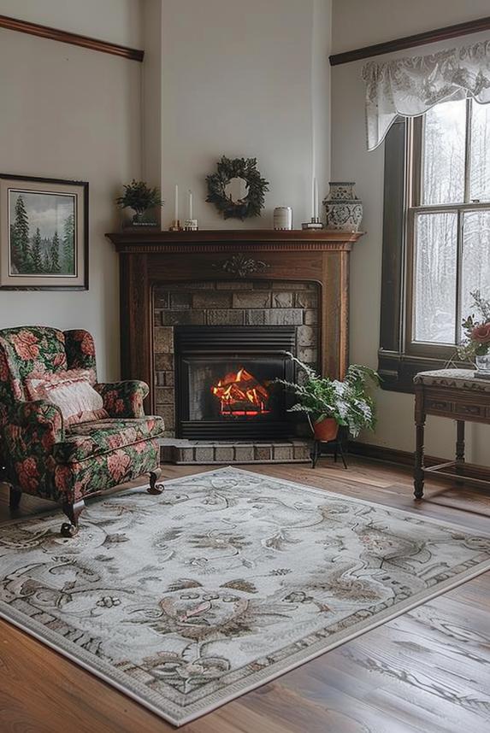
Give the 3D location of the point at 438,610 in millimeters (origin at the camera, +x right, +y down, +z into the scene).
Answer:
(767, 970, 3291)

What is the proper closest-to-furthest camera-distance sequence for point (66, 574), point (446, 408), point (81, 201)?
point (66, 574) → point (446, 408) → point (81, 201)

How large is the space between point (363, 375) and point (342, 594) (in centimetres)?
270

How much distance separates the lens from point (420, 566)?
3744 millimetres

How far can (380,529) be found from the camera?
429cm

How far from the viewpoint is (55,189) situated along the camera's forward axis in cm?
555

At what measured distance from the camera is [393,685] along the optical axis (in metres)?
2.69

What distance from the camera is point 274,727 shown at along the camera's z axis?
246 cm

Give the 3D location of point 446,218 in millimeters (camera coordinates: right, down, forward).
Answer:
(1330, -978, 5461)

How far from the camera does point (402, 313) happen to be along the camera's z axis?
226 inches

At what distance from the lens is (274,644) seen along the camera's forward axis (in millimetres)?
2980

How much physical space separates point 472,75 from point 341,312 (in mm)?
1766

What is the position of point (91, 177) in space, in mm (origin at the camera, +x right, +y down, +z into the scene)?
(-1071, -1318, 5766)

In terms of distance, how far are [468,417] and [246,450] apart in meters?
1.71

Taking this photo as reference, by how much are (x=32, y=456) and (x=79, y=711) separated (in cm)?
201

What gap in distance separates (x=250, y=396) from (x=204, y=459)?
2.04 ft

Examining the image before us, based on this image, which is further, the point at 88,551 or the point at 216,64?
the point at 216,64

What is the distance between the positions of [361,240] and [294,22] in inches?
62.8

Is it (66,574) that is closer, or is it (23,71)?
(66,574)

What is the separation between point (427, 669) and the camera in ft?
9.17

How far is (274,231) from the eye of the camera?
18.7ft

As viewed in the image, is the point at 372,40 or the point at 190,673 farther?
the point at 372,40

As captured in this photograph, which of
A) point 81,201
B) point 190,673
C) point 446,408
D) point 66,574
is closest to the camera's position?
point 190,673
